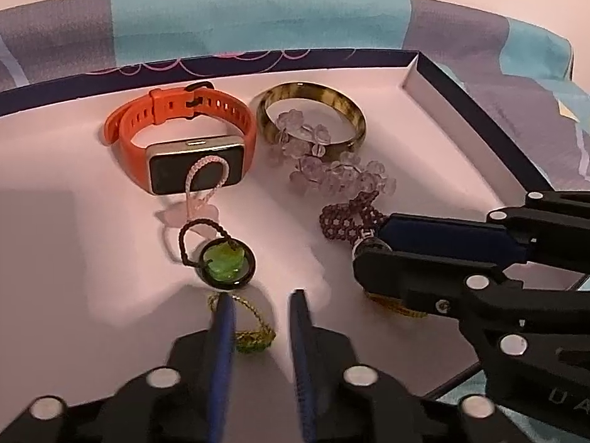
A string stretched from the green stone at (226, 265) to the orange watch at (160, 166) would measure five centimetres.
